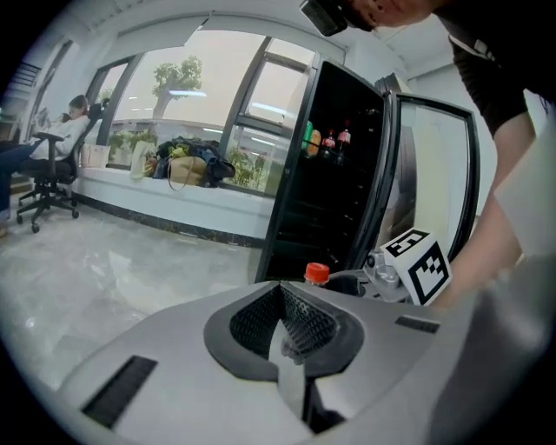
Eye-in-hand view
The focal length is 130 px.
> What's the z-distance of the surface at (239,180) from the camera in mm? Reply in plain English.
The surface at (239,180) sits about 1141 millimetres away.
> In this picture, how far from the camera is the surface at (227,109) in mm? Reply in plain English.
Its depth is about 929 millimetres.
> Range to the surface at (353,236) in mm? Reply in plain English.
It's roughly 493 millimetres from the lens.
> how far away is the surface at (230,285) from the camera in this shot
(Unit: mm) Reply in plain English.
I'd say 582 millimetres.
